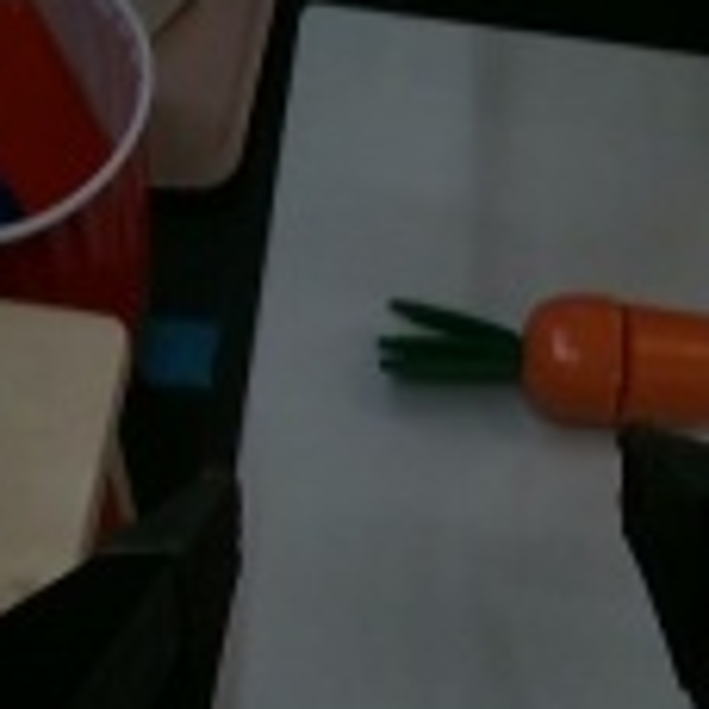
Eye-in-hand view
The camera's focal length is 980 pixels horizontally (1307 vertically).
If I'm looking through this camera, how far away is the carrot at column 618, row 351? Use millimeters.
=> around 356 mm
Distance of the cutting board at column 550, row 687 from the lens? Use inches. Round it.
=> around 13 in
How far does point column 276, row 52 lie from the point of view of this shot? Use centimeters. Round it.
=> around 46 cm
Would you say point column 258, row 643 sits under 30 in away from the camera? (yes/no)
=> yes
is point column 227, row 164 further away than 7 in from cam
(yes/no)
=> yes
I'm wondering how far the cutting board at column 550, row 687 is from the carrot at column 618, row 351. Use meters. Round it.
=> around 0.09 m
